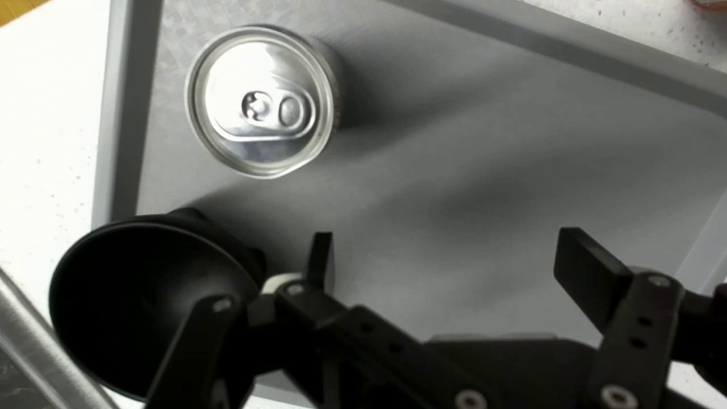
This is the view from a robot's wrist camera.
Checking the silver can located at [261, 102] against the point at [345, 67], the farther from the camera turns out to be the point at [345, 67].
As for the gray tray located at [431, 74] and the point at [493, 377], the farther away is the gray tray located at [431, 74].
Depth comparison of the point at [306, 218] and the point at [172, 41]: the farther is the point at [306, 218].
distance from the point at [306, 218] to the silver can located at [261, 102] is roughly 0.136 m
